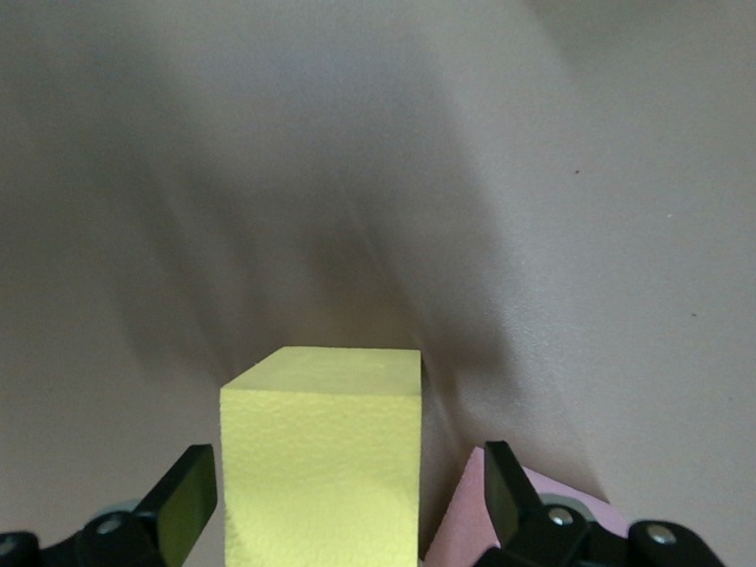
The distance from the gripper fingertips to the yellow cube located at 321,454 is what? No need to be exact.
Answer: 4 centimetres
